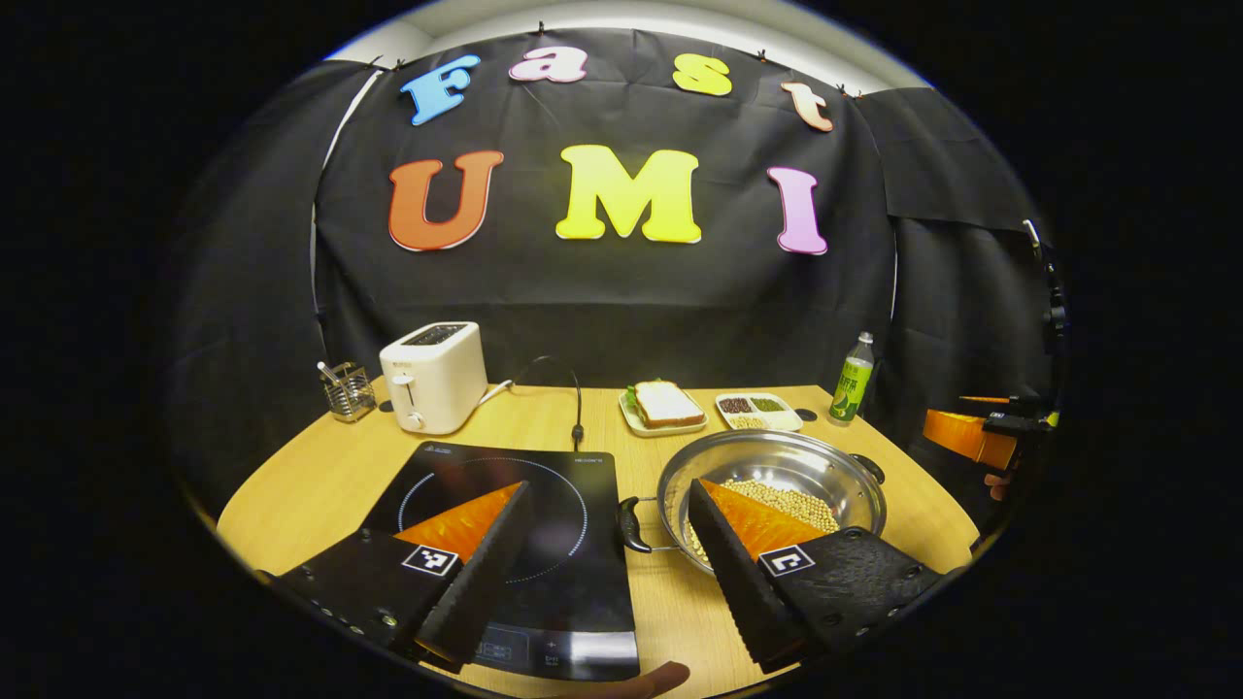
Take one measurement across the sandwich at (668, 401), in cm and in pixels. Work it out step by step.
Actual size: about 10.6 cm
Endpoints: (631, 405), (693, 400)
Apparent size = sqrt((693 - 631)^2 + (405 - 400)^2) = 62 px
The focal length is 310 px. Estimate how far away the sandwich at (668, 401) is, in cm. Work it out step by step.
Depth = focal length * actual size / apparent size = 310 * 10.6 / 62 = 53.0 cm
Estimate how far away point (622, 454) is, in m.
0.427
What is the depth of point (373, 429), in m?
0.395
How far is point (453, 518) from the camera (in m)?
0.096
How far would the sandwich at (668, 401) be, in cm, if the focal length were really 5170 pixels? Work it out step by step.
Depth = focal length * actual size / apparent size = 5170 * 10.6 / 62 = 883.9 cm
